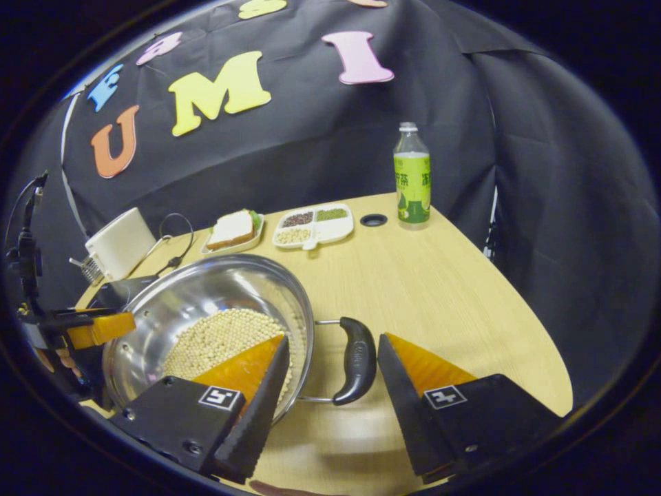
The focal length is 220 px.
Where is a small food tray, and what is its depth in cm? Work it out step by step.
Position in the image: (321, 231)
Edge pixels: (273, 234), (352, 221)
Apparent span = sqrt((352 - 273)**2 + (234 - 221)**2) = 80 px
Real span ~ 16.6 cm
Depth = focal length * real span / apparent span = 220 * 16.6 / 80 = 45.7 cm
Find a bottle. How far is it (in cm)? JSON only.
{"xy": [410, 152], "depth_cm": 30.2}
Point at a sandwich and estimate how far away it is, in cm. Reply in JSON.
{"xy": [235, 228], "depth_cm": 47.0}
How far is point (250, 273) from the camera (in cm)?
25.5
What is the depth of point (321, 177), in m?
0.667
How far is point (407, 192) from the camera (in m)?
0.341
